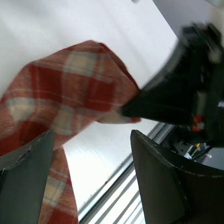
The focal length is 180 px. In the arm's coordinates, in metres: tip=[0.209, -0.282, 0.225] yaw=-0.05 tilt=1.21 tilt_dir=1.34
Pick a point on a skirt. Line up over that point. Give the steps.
Skirt: pixel (60, 93)
Where the gripper would land: (43, 153)
Gap right in the picture ≈ -0.001 m
Gap up in the picture ≈ 0.078 m
Picture right, in the arm's axes = (cos(yaw), sin(yaw)) = (cos(-0.05), sin(-0.05)) = (0.999, -0.050)
Picture up, in the arm's axes = (-sin(yaw), cos(yaw)) = (0.050, 0.999)
Move = gap right · picture right + gap up · picture up = -0.001 · (0.999, -0.050) + 0.078 · (0.050, 0.999) = (0.003, 0.078) m
Goal = tip + move = (0.209, -0.282) + (0.003, 0.078) = (0.212, -0.204) m
Length of the move = √(0.003² + 0.078²) = 0.078 m
Lined up before moving (within 0.02 m)? 0.078 ≥ 0.02, so no
